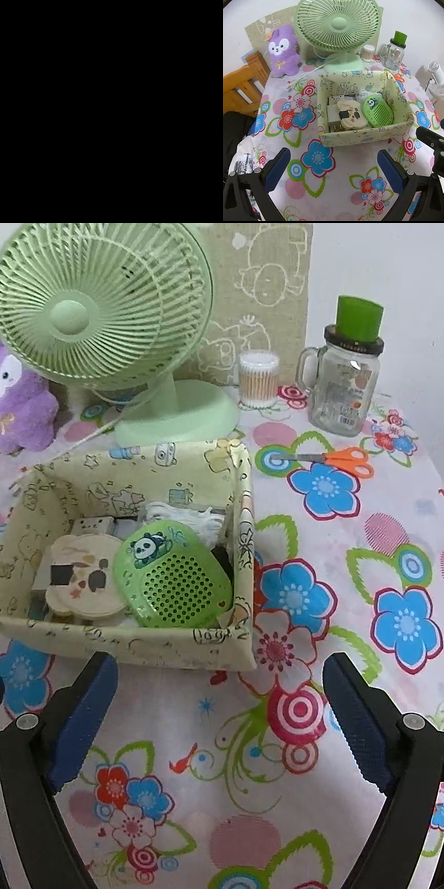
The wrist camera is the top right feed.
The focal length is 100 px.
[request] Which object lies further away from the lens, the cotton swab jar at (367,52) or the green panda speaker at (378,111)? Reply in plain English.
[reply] Depth comparison of the cotton swab jar at (367,52) and the green panda speaker at (378,111): the farther is the cotton swab jar.
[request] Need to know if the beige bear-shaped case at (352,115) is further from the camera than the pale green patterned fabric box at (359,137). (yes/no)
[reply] Yes
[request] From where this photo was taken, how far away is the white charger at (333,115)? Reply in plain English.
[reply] The distance from the camera to the white charger at (333,115) is 22.8 centimeters.
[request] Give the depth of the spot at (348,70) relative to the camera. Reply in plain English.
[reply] Seen from the camera, the spot at (348,70) lies at a depth of 36.9 centimeters.
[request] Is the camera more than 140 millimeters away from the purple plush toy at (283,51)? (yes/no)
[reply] Yes
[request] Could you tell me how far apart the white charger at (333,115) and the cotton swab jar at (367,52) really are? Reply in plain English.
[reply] The direct distance between the white charger at (333,115) and the cotton swab jar at (367,52) works out to 34.8 centimeters.
